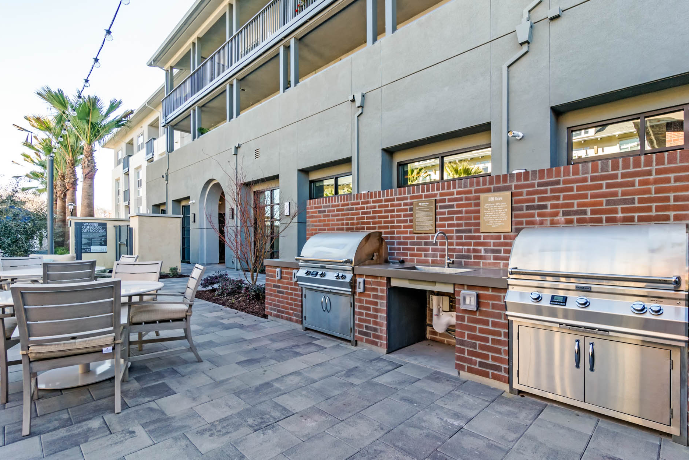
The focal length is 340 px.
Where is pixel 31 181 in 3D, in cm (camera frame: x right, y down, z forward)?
(-1950, -302, 2161)

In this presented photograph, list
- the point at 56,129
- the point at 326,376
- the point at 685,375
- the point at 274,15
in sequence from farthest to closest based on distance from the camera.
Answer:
the point at 56,129 > the point at 274,15 > the point at 326,376 > the point at 685,375

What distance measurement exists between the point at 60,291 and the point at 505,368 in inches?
139

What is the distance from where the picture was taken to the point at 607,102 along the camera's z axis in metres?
4.59

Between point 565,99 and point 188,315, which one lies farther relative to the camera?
point 565,99

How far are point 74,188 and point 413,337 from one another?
19501 millimetres

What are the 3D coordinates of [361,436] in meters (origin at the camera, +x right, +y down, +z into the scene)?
(0.12, 1.39, 2.31)

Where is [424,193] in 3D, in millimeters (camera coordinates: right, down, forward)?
(994, -454, 4265)

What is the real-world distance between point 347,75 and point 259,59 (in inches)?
164

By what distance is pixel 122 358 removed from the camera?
343cm

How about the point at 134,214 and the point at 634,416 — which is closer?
the point at 634,416

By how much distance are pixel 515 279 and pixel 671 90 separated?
3.59 m

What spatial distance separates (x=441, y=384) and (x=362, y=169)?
507 centimetres

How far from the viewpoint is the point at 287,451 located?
7.05ft

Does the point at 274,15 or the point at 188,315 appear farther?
the point at 274,15

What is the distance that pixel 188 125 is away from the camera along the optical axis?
16.0m

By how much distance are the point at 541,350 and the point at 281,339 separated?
3.08 meters

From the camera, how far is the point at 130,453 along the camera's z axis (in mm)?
2129

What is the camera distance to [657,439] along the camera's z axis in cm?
221

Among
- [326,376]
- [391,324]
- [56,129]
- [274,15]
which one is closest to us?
[326,376]

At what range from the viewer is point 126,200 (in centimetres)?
2400

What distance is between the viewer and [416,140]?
20.9 feet

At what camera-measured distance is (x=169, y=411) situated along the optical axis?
2.67 metres
